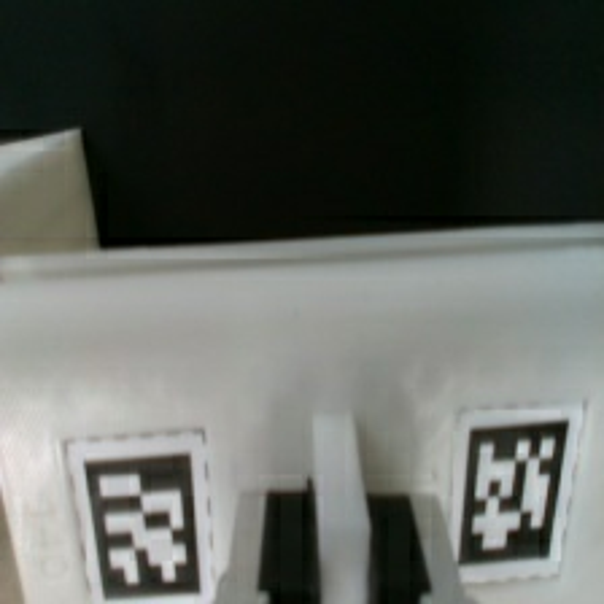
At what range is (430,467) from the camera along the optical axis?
0.251 feet

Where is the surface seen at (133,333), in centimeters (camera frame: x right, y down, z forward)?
(-2.8, 0.3, 6.8)

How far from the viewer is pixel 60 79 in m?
0.123

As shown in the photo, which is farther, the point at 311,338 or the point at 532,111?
the point at 532,111

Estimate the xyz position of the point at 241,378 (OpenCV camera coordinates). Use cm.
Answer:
(-1.1, 0.8, 7.1)

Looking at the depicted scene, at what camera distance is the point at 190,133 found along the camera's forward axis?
12.8cm

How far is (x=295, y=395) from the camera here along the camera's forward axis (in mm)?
72

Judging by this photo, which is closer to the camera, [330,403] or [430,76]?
[330,403]

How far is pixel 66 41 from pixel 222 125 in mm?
45

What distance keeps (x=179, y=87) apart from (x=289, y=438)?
0.078m

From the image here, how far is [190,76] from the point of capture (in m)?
0.125

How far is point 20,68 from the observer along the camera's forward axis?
12.2 centimetres

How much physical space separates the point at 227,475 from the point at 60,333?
30 millimetres

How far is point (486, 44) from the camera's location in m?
0.127

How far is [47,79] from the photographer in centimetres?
12.3

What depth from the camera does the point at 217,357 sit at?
70 mm

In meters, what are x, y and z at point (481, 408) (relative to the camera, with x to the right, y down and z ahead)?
(0.030, 0.011, 0.074)

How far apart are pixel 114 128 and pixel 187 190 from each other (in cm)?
2.3

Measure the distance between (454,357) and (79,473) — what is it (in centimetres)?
6.5

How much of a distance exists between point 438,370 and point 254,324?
0.102 feet
